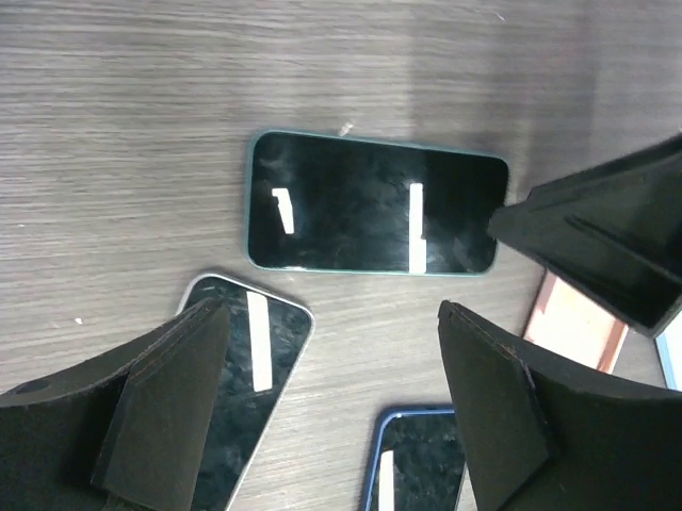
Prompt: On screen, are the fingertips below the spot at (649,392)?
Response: No.

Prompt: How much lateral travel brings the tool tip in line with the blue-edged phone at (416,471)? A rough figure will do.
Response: Compared with the fingertips, the blue-edged phone at (416,471) sits off to the side by 5cm to the right.

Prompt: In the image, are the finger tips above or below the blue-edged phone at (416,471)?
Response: The finger tips appear above the blue-edged phone at (416,471) in the image.

